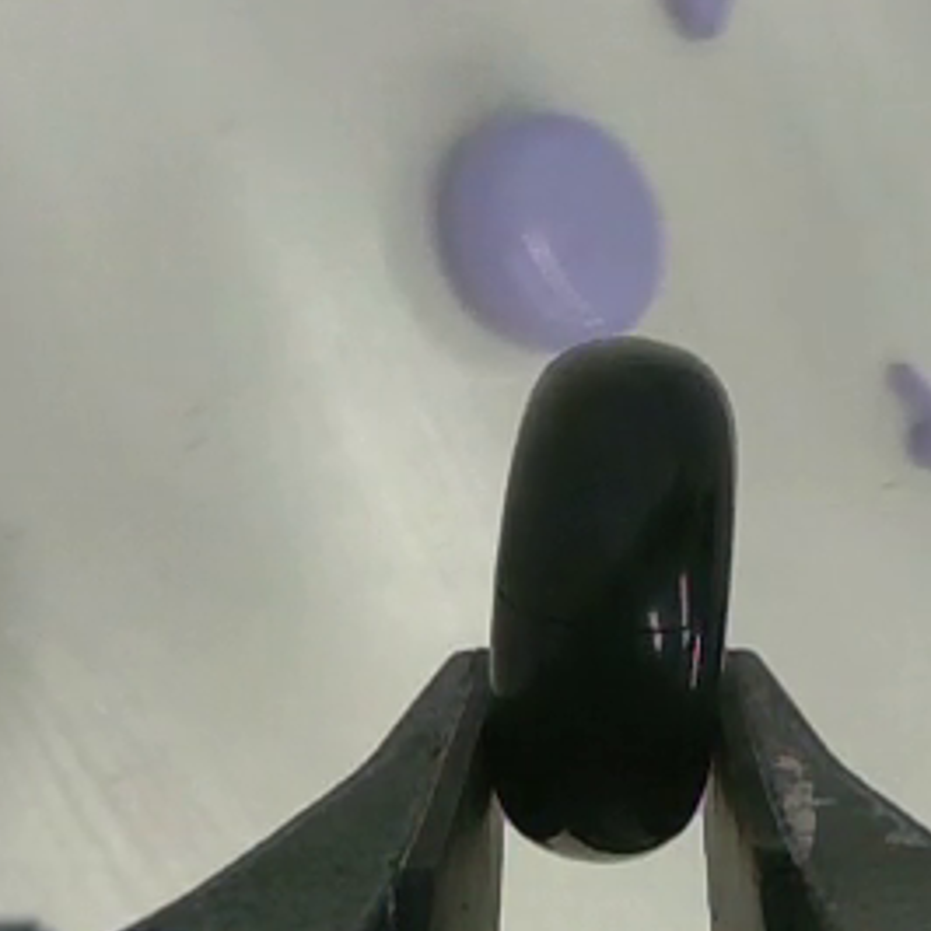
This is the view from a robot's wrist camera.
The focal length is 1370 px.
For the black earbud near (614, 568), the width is 2.0 cm.
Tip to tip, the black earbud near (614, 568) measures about 4.8 cm.
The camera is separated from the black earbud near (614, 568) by 11.7 cm.
